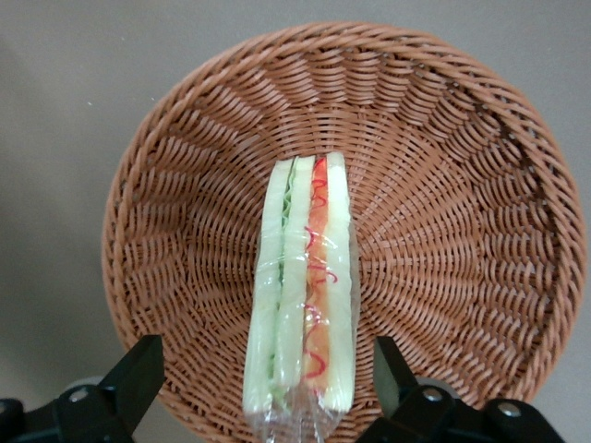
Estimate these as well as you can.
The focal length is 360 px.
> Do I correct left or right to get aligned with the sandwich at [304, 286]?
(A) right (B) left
A
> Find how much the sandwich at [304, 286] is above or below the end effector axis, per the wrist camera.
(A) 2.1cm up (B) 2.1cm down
A
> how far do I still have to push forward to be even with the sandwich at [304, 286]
1.5cm
